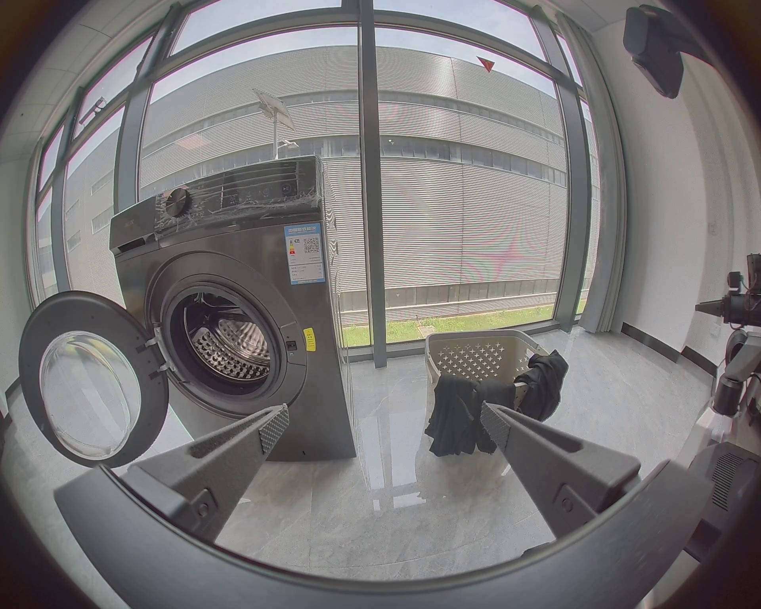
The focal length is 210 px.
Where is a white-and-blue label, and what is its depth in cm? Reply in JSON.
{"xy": [302, 238], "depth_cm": 35.1}
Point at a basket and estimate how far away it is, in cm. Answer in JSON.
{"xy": [487, 354], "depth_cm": 70.2}
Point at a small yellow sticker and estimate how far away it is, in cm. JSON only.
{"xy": [307, 330], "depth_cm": 41.1}
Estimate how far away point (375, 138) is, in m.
0.739
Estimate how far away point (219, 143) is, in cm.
71.2
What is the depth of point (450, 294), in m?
1.177
